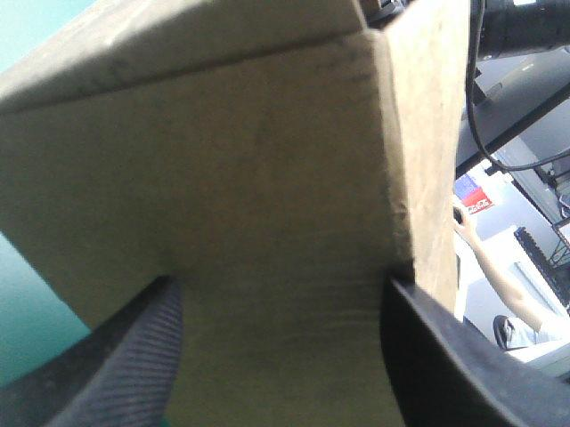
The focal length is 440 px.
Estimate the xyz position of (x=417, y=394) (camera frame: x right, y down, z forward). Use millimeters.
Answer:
(29, 43, 94)

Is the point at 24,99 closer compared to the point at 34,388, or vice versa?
the point at 34,388

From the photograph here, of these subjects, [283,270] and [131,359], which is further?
[283,270]

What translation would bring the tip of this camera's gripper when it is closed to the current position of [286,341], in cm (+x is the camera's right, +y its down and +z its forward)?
(0.0, 1.4, 1.5)

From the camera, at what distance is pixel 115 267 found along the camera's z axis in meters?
0.136

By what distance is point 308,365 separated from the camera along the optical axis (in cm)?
14.0

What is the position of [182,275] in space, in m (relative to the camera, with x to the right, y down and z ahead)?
(-0.029, 0.025, 0.129)

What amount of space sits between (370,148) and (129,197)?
6.5 centimetres

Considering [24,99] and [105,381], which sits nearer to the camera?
[105,381]

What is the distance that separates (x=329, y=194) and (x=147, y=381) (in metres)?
0.056

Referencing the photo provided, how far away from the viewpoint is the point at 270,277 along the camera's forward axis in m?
0.121

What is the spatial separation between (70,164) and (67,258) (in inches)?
1.54

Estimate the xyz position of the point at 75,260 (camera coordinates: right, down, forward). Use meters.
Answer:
(-0.065, 0.022, 0.139)

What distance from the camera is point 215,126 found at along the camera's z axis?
98 millimetres

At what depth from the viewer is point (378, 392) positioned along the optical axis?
14.0 cm

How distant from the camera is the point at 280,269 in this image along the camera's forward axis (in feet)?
0.388

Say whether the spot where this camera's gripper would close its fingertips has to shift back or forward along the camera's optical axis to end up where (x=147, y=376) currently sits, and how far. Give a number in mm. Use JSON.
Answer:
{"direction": "back", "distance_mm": 28}

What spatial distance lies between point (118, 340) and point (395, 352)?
64 millimetres

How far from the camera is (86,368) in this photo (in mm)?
74

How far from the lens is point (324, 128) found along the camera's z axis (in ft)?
0.304

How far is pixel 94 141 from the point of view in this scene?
11.0cm

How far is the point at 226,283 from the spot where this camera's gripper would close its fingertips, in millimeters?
19

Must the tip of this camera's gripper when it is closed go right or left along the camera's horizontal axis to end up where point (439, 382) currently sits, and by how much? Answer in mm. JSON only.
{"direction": "right", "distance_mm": 28}

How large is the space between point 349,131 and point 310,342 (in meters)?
0.072

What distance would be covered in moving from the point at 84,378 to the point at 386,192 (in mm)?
68
